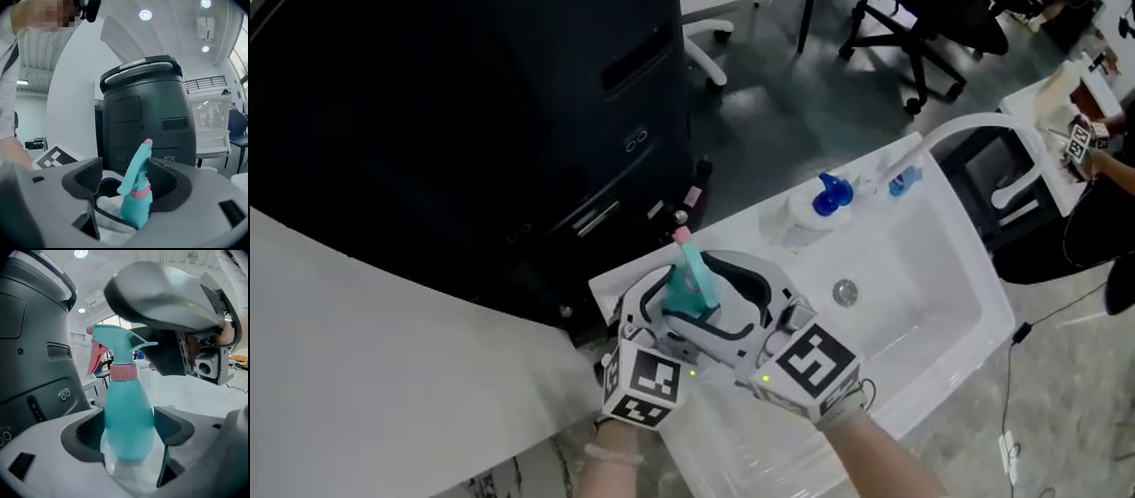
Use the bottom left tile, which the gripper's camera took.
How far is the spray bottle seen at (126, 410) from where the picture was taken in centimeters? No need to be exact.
Roughly 7 cm from the viewpoint.

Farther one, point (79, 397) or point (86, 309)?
Point (86, 309) is the farther one.

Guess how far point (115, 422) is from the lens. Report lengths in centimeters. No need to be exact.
Close to 7 cm.

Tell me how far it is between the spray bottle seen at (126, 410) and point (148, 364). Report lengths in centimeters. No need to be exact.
Best guess: 21 cm.

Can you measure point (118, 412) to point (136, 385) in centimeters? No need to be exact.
Around 3 cm.

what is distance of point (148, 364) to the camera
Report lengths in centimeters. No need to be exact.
Roughly 24 cm from the viewpoint.

